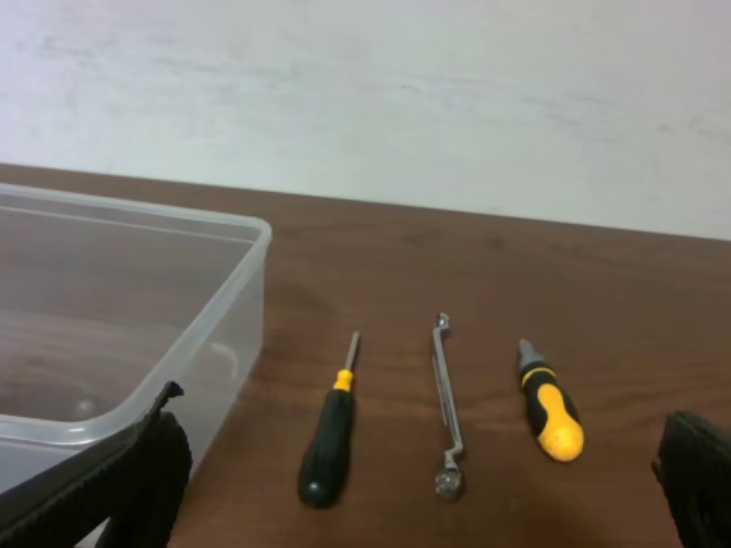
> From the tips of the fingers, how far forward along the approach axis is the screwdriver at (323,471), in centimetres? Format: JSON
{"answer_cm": 12.7}
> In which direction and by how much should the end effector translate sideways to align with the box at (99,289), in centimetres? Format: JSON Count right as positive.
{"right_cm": -23.4}
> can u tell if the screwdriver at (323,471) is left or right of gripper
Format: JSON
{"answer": "left"}
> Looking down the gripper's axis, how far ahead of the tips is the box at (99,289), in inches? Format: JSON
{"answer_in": 9.7}
